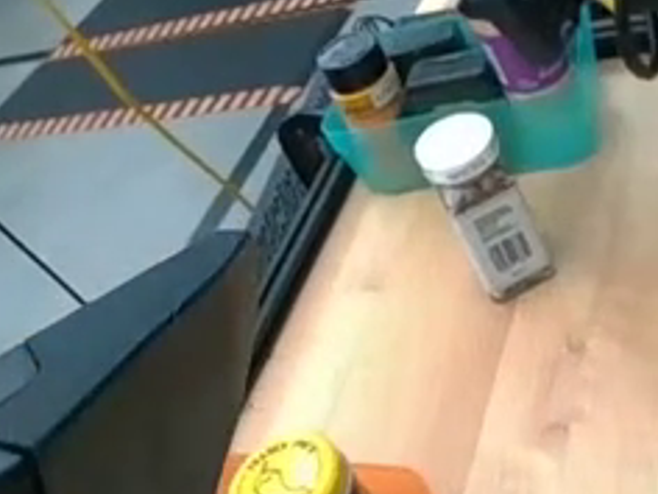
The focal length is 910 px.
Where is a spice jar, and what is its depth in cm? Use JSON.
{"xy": [461, 143], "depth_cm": 48.6}
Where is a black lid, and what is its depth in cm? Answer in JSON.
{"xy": [355, 62], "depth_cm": 59.6}
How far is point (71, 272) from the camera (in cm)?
231.2
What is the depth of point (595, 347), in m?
0.483
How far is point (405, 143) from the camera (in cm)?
61.6
